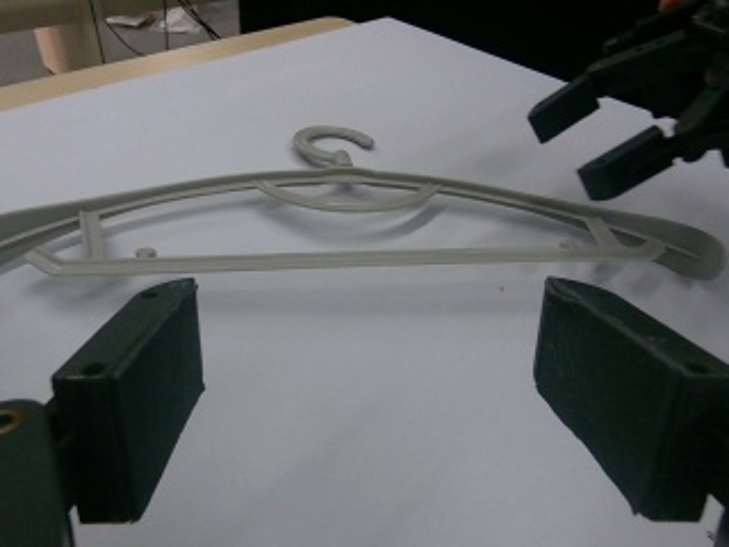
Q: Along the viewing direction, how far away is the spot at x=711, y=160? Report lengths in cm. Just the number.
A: 45.3
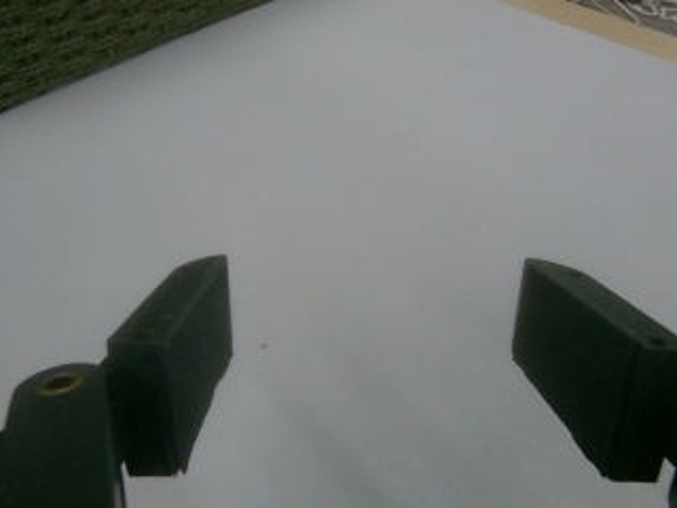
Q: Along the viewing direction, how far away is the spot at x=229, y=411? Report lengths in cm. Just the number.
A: 18.3
